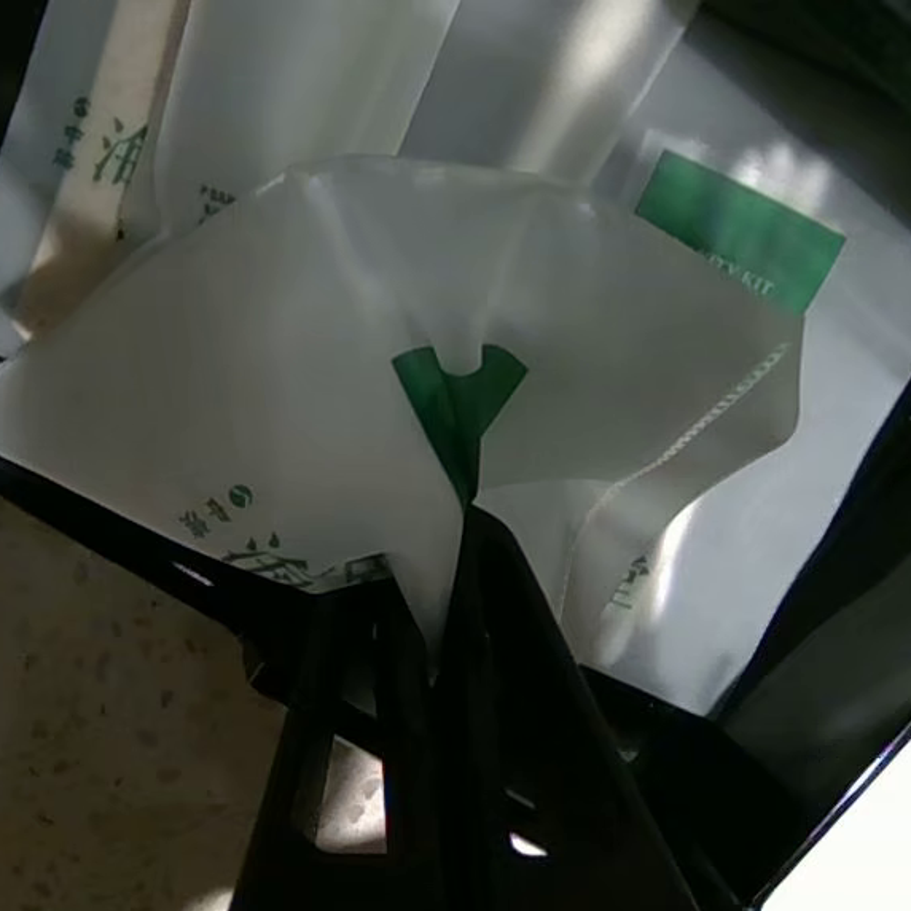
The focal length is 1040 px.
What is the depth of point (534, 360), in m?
0.130
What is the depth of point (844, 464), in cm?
15.4
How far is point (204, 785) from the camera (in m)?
0.190
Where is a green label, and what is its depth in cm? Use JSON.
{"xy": [770, 244], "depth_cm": 14.2}
